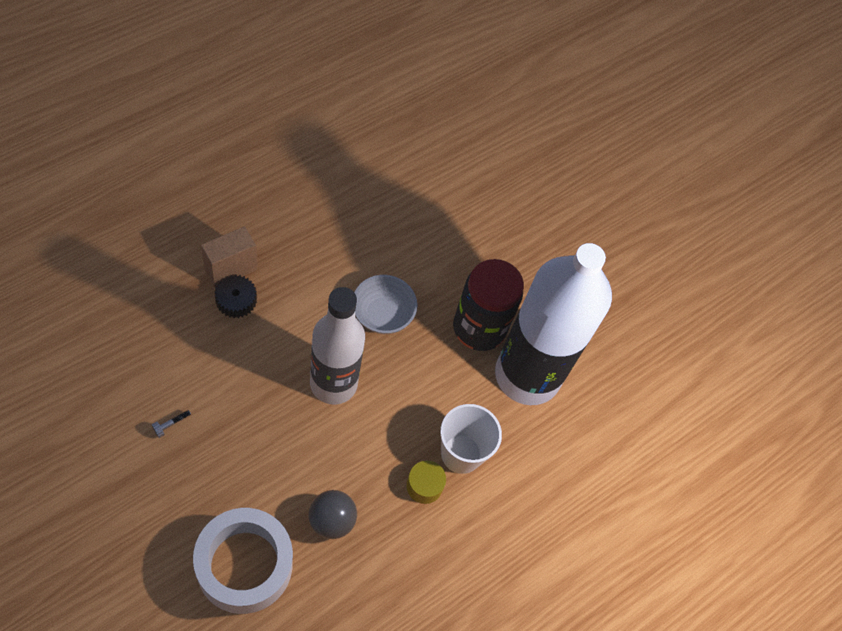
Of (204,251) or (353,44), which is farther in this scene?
(353,44)

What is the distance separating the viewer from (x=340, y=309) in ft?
3.632

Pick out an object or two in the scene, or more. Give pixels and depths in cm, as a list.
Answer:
- bolt (168,423): 125.7 cm
- ball (332,514): 118.8 cm

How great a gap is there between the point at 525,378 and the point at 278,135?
1.658 ft

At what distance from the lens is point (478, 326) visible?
1296 millimetres

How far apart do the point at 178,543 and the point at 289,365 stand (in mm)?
256

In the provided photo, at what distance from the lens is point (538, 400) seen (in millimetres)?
1323

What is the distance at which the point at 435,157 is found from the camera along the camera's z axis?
148.6cm

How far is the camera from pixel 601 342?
4.550 ft

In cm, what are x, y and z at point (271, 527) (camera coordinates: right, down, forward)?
(-16.8, 23.8, 118.1)

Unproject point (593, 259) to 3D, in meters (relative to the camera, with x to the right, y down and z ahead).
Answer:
(0.177, -0.058, 1.076)

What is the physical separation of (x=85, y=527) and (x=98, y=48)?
69.8 cm

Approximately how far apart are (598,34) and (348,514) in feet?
2.838

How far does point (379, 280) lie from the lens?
1.363m

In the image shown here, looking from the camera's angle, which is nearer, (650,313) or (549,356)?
(549,356)

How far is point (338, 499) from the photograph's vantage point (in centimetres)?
119.8

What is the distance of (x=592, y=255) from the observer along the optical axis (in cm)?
107.8

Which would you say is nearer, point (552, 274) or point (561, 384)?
point (552, 274)
